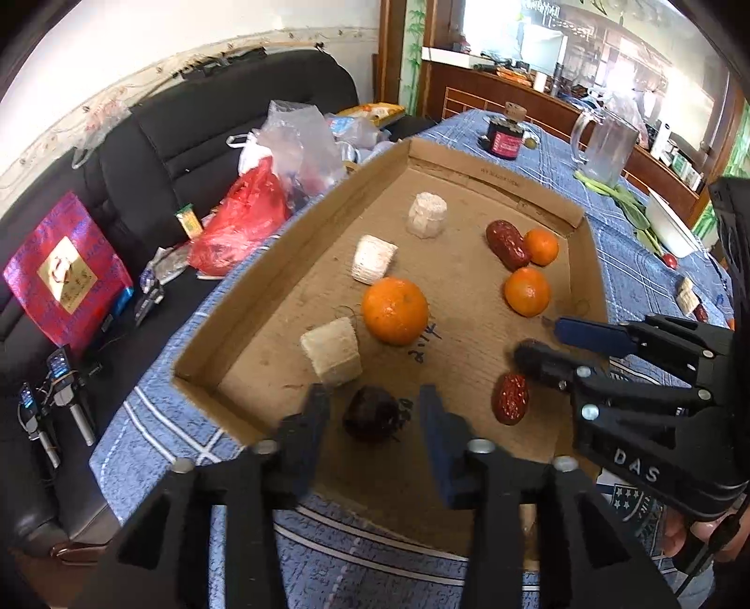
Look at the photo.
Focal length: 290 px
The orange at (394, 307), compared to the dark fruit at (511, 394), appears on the left side in the image.
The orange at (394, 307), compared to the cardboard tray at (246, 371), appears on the right side in the image.
